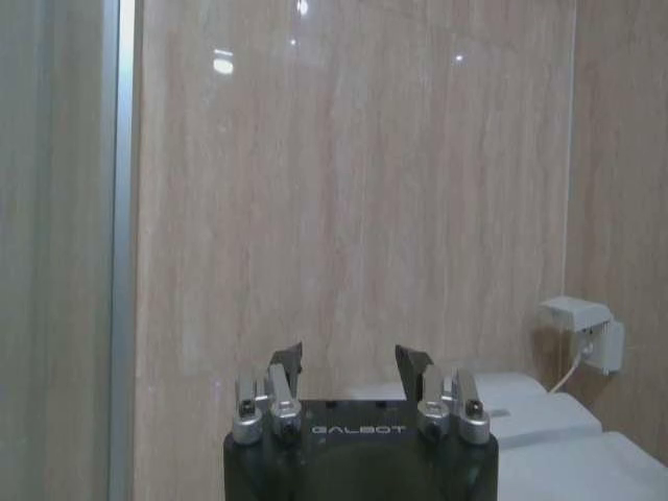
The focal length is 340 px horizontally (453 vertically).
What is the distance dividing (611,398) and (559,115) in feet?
1.769

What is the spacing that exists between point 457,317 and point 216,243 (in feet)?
1.711

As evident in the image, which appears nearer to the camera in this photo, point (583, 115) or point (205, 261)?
point (205, 261)

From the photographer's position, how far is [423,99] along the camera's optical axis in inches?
29.32

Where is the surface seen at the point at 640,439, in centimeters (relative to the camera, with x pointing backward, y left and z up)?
(-73.5, -67.6, -30.4)

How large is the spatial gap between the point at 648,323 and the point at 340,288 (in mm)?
676

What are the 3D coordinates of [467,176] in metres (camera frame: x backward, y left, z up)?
(-0.776, -0.306, 0.137)

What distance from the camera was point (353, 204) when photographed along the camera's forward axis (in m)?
0.686

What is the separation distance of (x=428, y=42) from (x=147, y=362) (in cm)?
73.5

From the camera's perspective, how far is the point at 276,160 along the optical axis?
63.3 cm

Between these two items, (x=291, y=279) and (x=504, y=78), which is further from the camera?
(x=504, y=78)

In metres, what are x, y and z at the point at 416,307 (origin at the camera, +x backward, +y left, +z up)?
(-0.725, -0.177, -0.083)

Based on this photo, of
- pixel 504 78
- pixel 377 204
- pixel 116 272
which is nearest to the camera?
pixel 116 272

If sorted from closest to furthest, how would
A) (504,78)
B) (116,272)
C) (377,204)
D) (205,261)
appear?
(116,272)
(205,261)
(377,204)
(504,78)

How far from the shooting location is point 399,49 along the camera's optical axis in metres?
0.726

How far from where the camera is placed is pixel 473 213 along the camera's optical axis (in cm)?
77.8

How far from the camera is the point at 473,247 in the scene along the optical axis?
2.537 ft

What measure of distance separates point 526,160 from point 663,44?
300mm

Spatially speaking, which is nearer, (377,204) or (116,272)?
(116,272)

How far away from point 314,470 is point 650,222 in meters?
0.932

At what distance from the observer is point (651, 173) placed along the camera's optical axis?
2.374ft

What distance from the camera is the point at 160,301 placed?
0.551 m

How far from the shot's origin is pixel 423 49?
746 mm
